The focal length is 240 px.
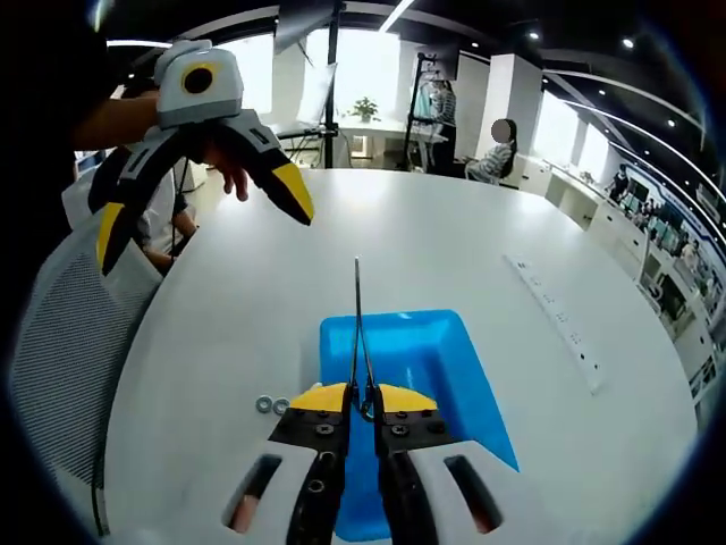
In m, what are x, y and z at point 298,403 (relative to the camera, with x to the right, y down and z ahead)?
(-0.027, 0.051, 0.084)

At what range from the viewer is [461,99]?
3.015m

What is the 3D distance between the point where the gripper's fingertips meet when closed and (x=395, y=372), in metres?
0.091

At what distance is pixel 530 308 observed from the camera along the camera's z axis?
0.945 ft

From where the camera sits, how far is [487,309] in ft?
0.926

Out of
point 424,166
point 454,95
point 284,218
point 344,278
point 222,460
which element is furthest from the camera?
point 424,166

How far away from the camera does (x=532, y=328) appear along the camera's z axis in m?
0.259

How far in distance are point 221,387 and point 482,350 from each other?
0.889 feet

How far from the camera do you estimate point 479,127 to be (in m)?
3.323

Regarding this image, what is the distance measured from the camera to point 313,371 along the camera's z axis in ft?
0.675

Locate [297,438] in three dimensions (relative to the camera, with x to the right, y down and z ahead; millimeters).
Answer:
(-21, 50, 60)

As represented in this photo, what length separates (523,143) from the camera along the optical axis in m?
2.967

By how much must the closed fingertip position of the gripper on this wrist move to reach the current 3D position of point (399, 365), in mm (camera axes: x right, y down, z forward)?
(29, 21, 90)

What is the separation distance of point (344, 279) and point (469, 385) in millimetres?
195

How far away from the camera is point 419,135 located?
5.932 ft

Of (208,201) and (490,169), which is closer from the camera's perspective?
(490,169)

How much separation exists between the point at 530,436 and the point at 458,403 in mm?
95

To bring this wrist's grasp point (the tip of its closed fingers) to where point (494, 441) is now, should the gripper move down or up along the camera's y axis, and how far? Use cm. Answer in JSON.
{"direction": "down", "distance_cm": 5.6}

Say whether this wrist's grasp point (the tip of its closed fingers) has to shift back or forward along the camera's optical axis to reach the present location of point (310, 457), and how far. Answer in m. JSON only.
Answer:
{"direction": "back", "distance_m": 0.074}

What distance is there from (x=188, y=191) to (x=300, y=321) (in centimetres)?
342.5

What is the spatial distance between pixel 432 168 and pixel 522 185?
1.729 m

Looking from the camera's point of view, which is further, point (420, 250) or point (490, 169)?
point (490, 169)

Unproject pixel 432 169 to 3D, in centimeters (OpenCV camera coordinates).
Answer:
(67.7, -107.8, 216.0)

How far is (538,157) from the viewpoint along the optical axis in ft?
10.366

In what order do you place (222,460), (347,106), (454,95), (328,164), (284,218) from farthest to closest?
(347,106) > (454,95) > (328,164) > (284,218) > (222,460)

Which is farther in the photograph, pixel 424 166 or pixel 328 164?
pixel 424 166
